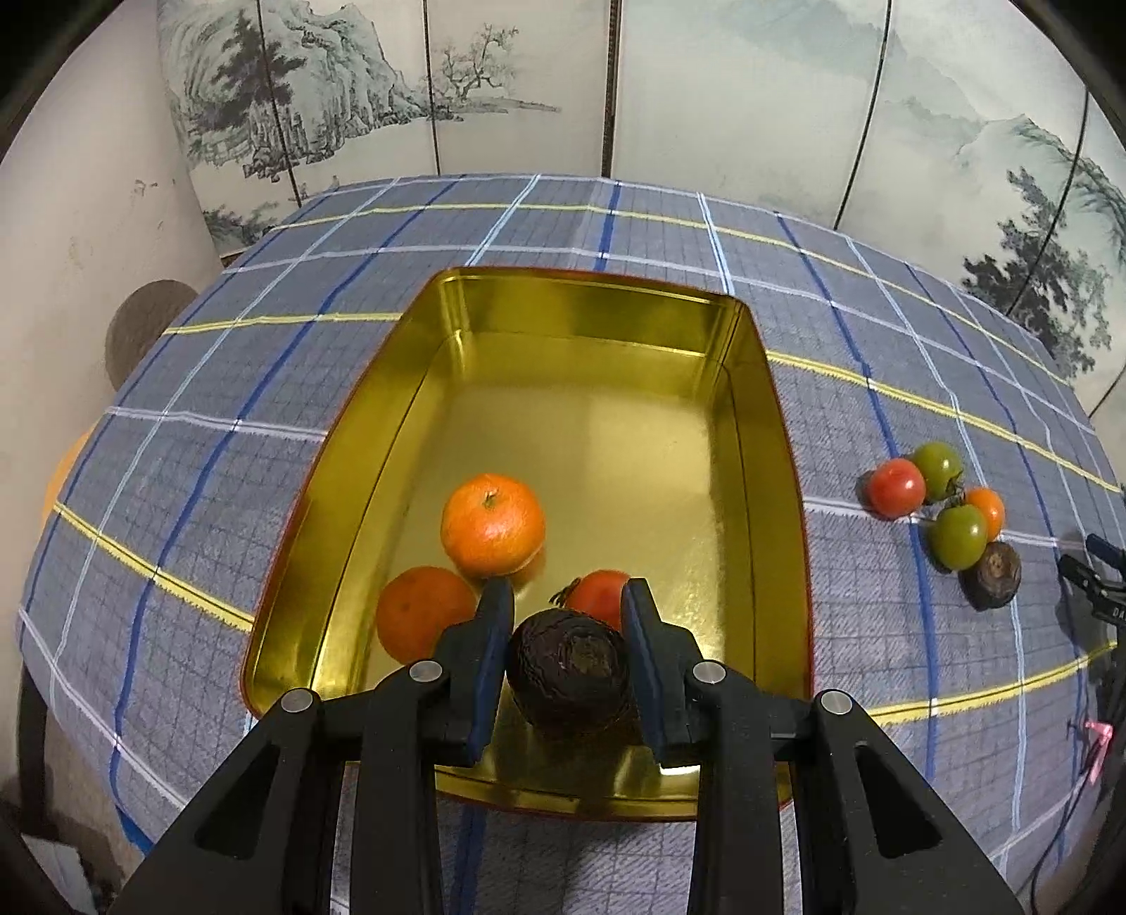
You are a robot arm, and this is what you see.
Input: Before I pick it up, is the small orange fruit located at <494, 526> wider than 6 centimetres?
A: No
B: Yes
Output: A
Input: Report the point-to-point distance between the dark wrinkled fruit located at <564, 662> and the red tomato located at <897, 487>.
A: 19.0 centimetres
B: 27.4 centimetres
Output: A
Input: Find the distance between the dark wrinkled fruit located at <564, 662> and the camera.
A: 9.8 centimetres
B: 5.3 centimetres
Output: A
